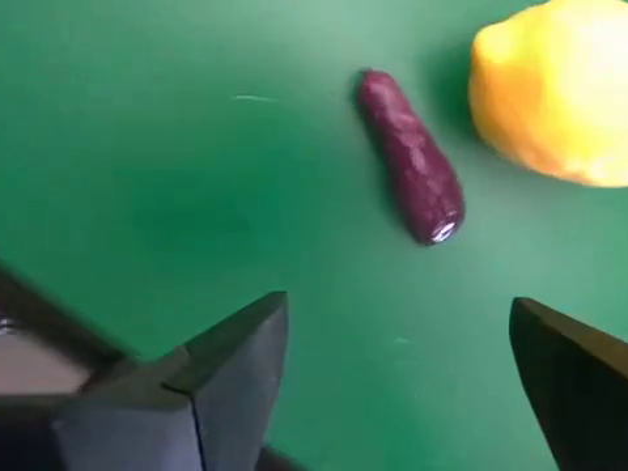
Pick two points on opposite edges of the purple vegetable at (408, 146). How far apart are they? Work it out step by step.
Real span ≈ 5.6 cm
Edges: (380, 71), (444, 240)
Span in pixels = √((444 - 380)² + (240 - 71)²) = 181 px
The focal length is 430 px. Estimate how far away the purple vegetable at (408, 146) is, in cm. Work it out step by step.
Depth = focal length · real span / span in pixels = 430 · 5.6 / 181 = 13.3 cm
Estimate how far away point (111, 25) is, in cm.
11.4
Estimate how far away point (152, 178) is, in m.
0.13
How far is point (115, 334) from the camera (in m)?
0.14
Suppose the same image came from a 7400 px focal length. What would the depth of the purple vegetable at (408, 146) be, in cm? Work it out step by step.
Depth = focal length · real span / span in pixels = 7400 · 5.6 / 181 = 229.0 cm
